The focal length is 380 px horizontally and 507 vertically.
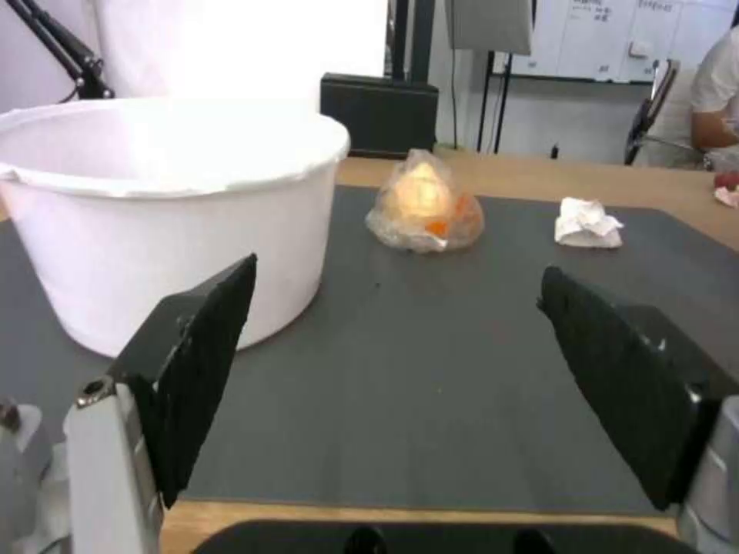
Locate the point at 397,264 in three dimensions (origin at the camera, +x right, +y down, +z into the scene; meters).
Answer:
(0.026, -0.011, 0.346)

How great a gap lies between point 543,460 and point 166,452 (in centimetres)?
18.3

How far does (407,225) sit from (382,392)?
0.519ft

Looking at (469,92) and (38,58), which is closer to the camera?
(38,58)

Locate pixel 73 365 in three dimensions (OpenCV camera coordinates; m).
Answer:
(-0.174, 0.038, 0.217)

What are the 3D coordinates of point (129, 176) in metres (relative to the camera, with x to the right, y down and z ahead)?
(-0.200, -0.064, 0.308)

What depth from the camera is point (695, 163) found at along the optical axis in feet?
5.979

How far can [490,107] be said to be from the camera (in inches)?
107.97

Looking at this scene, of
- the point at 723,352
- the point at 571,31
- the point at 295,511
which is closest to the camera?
the point at 295,511

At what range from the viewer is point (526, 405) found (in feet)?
0.731

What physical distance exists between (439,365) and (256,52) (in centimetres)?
65.9

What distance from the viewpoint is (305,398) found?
0.705 feet

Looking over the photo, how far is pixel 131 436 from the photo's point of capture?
7.0 centimetres

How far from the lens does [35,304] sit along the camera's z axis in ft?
0.835

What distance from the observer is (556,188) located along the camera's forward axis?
0.592m

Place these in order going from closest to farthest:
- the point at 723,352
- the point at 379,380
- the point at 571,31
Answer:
the point at 379,380 → the point at 723,352 → the point at 571,31

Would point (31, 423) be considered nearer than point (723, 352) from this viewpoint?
Yes

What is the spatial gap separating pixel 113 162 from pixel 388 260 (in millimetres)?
236

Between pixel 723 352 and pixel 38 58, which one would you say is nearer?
pixel 723 352

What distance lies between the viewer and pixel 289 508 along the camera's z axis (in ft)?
0.546

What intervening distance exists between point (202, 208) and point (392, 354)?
13.6 cm

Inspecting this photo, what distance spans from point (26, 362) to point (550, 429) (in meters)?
0.305

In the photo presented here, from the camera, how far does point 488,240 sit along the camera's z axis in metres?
0.406
